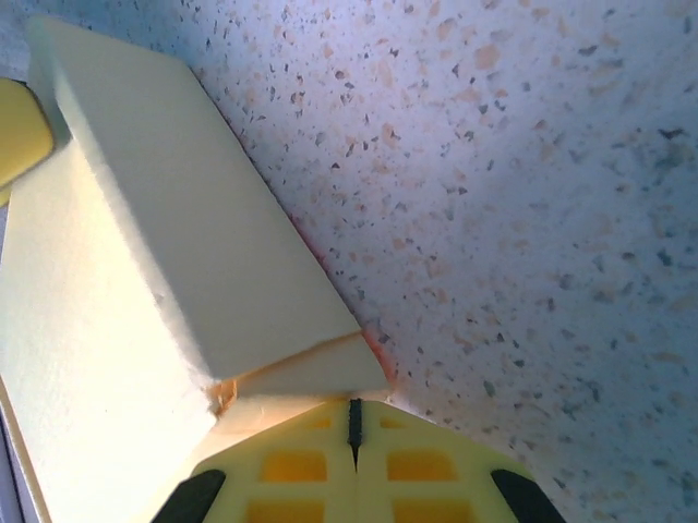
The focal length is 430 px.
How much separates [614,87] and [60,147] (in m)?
0.113

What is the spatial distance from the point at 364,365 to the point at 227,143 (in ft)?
0.232

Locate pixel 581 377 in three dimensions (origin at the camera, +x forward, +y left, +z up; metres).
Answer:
(0.075, -0.041, -0.020)

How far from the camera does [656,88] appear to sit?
0.205 feet

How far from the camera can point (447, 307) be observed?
3.53 inches

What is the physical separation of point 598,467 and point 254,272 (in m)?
0.077

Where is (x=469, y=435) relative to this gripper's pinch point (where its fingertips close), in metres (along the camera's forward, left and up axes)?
(-0.002, -0.024, -0.002)

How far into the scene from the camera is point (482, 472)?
0.202 feet

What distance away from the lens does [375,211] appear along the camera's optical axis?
3.82 inches

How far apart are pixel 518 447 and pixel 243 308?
0.202 ft

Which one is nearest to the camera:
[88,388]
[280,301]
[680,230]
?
[680,230]

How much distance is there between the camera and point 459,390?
91 mm

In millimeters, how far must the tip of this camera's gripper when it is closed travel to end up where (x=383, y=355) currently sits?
17

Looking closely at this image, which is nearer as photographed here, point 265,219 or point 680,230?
point 680,230

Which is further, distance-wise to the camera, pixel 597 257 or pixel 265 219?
pixel 265 219

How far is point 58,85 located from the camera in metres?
0.096

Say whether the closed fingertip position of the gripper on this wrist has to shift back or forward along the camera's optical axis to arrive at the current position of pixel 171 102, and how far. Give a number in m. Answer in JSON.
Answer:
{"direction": "forward", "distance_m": 0.021}

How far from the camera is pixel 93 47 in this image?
0.108 metres

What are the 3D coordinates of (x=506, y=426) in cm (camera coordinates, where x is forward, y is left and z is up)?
(8.5, -3.1, -3.2)

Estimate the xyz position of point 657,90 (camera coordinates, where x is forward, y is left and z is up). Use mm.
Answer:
(62, -45, 26)

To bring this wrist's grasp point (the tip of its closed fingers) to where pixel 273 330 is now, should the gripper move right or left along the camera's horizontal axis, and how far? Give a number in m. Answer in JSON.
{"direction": "left", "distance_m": 0.017}

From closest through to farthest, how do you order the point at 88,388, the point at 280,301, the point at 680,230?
the point at 680,230 → the point at 280,301 → the point at 88,388

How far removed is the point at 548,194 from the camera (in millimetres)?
74

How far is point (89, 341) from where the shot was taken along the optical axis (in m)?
0.111

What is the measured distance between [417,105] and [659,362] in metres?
0.063

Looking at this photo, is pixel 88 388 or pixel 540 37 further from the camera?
pixel 88 388

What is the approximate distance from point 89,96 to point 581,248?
10.7 centimetres
